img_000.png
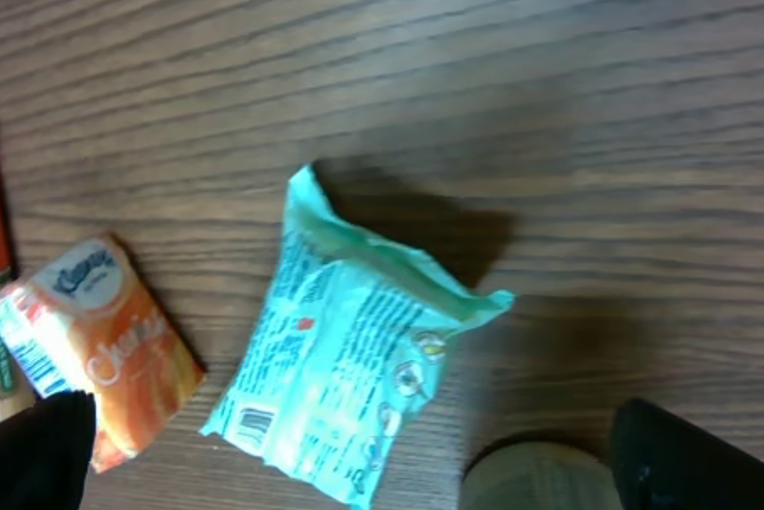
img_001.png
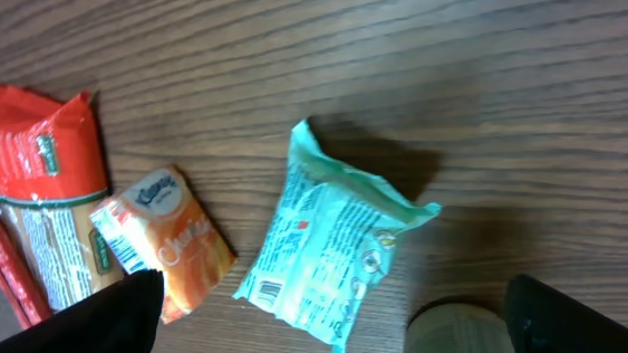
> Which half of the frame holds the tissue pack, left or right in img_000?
left
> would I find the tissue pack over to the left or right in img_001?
left
